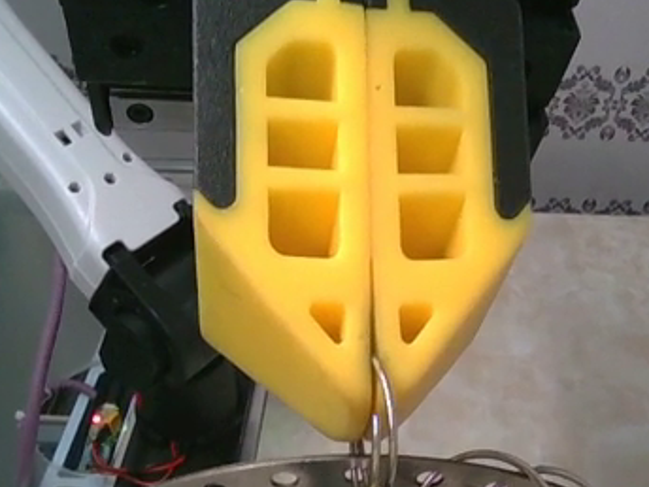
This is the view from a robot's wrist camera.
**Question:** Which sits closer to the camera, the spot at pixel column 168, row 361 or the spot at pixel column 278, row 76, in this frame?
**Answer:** the spot at pixel column 278, row 76

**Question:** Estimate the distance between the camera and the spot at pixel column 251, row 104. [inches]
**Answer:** 4.3 inches

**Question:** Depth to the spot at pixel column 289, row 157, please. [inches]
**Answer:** 4.5 inches

